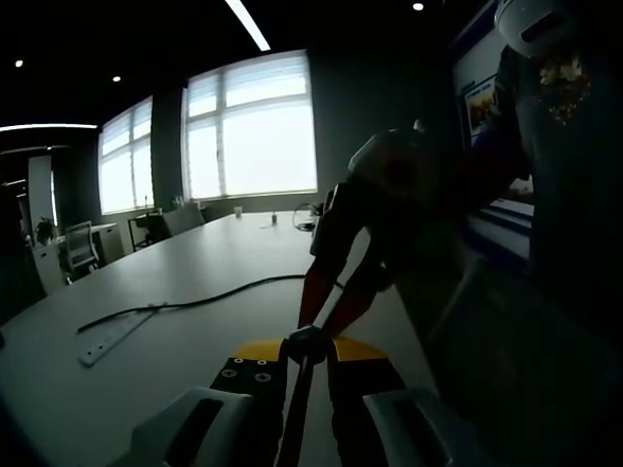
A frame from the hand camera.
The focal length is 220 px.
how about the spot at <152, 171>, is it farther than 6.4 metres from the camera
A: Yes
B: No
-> B
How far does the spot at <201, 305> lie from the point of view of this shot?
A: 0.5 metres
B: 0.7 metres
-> A
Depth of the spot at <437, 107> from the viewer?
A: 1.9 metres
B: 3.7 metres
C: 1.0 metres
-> A
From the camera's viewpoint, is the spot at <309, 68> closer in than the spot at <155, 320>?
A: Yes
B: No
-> B
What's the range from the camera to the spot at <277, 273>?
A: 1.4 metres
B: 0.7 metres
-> B
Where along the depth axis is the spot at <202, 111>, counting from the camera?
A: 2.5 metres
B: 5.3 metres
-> A
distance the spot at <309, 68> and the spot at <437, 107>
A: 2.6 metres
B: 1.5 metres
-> B
